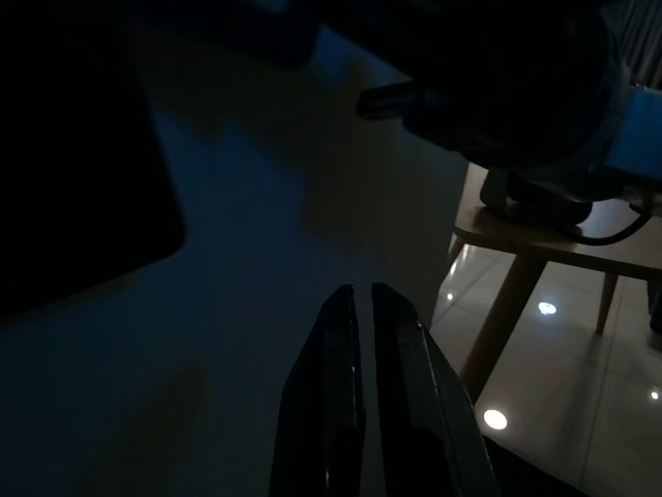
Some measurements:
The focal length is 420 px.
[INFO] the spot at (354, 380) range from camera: 77 millimetres
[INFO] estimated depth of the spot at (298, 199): 184 millimetres
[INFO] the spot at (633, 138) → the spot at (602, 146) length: 17 millimetres
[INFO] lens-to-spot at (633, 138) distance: 169 millimetres
